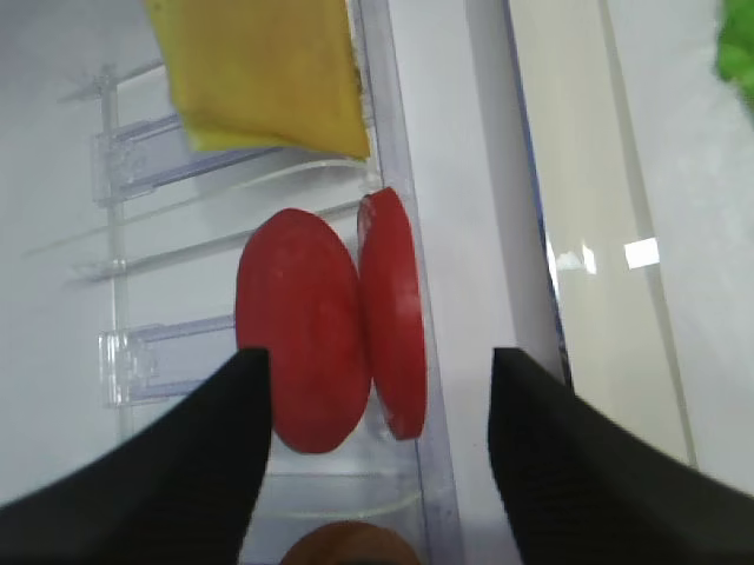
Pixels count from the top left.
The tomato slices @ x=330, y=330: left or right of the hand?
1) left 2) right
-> 1
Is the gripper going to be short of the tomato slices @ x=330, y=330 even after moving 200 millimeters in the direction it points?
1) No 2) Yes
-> 1
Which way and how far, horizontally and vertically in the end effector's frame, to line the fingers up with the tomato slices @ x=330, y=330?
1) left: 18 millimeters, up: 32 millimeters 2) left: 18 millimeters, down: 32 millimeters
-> 2
